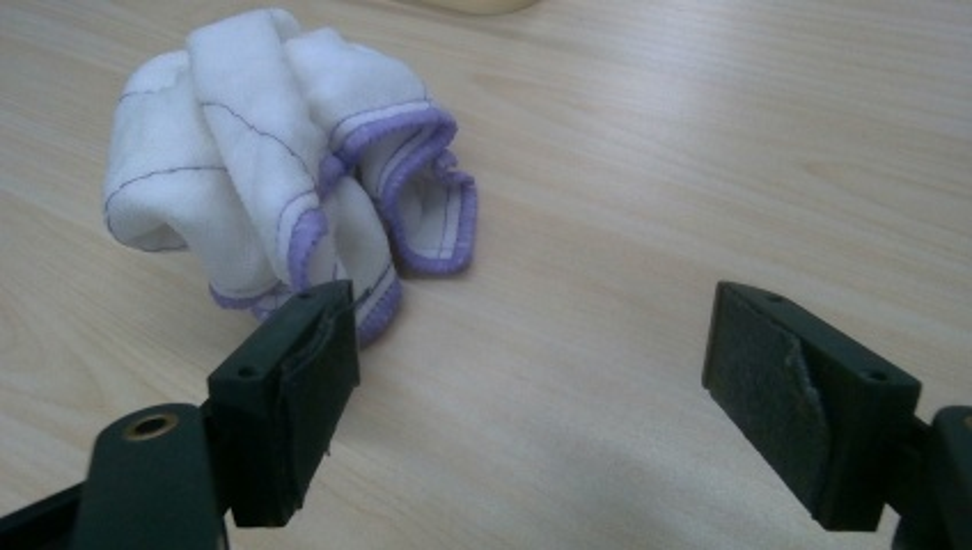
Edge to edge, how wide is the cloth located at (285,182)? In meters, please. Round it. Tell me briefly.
Side to side, the width of the cloth located at (285,182) is about 0.12 m.
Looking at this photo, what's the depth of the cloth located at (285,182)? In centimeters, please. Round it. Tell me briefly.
The camera sees the cloth located at (285,182) at a depth of 12 cm.
